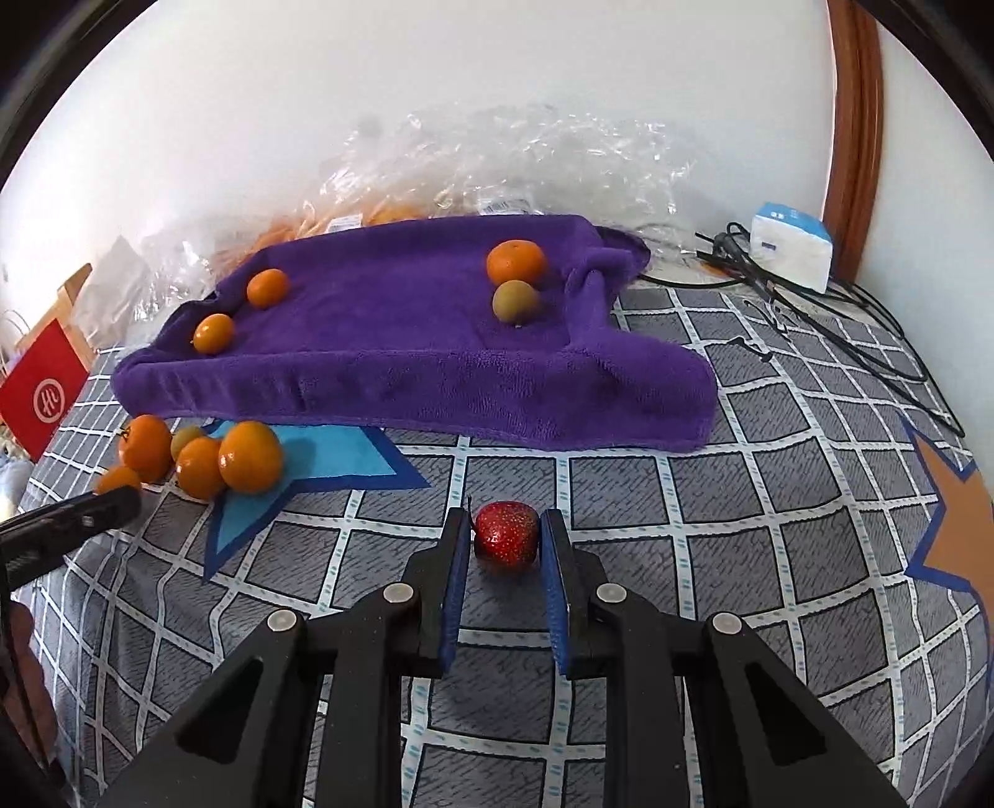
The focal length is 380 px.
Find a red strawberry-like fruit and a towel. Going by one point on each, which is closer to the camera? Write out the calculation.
Red strawberry-like fruit: pixel (507, 534), depth ≈ 11.3 cm
Towel: pixel (404, 354), depth ≈ 15.4 cm
Comparison: 11.3 < 15.4
Answer: red strawberry-like fruit
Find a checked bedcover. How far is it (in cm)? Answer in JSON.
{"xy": [776, 529], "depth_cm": 11.9}
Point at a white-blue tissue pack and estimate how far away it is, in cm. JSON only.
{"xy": [791, 246], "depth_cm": 25.9}
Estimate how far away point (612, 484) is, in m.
0.15
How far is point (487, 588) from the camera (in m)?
0.12
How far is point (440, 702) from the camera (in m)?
0.09
